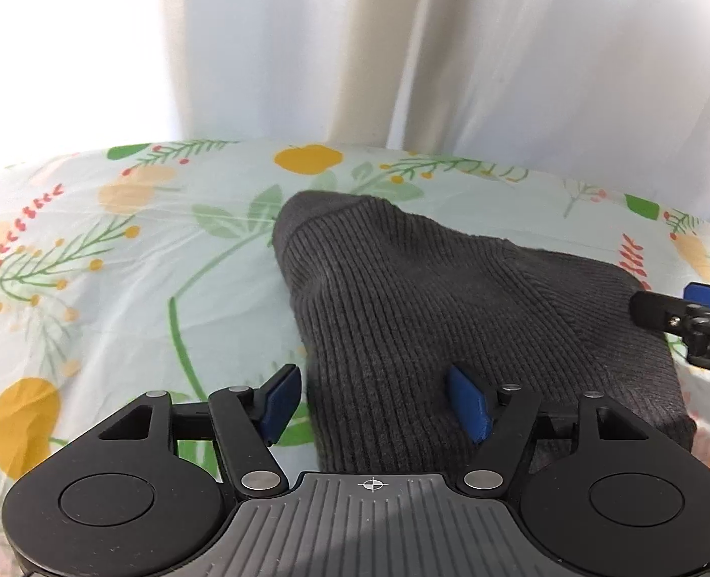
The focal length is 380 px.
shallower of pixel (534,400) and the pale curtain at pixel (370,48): pixel (534,400)
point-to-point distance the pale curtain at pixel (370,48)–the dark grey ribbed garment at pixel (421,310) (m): 0.254
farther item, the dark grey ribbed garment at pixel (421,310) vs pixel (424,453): dark grey ribbed garment at pixel (421,310)
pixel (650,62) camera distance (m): 0.274
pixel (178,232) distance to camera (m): 0.274
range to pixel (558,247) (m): 0.295
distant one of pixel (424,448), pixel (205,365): pixel (205,365)
